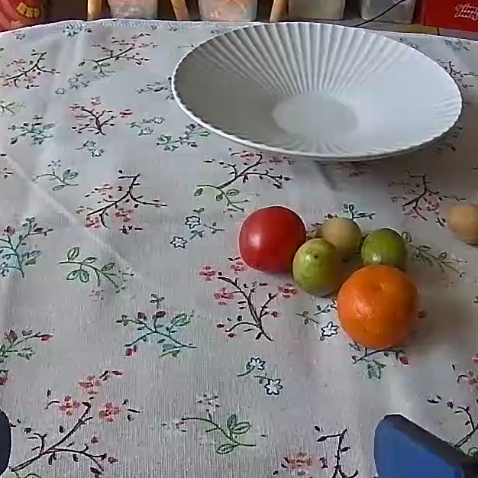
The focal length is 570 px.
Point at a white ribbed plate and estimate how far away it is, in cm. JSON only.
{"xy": [296, 88], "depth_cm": 42.9}
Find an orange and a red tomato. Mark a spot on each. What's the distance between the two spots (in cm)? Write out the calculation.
Orange: pixel (377, 301), depth: about 25.5 cm
Red tomato: pixel (271, 233), depth: about 29.8 cm
Difference in the image plane: about 5.7 cm
Depth difference = 29.8 - 25.5 = 4.3 cm
Total distance = sqrt(difference in the image plane^2 + depth difference^2) = sqrt(5.7^2 + 4.3^2) = 7.1 cm
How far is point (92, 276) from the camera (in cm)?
31.4
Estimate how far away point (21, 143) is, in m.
0.403
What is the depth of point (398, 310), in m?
0.254
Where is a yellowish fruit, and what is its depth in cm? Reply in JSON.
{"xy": [466, 219], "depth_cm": 31.2}
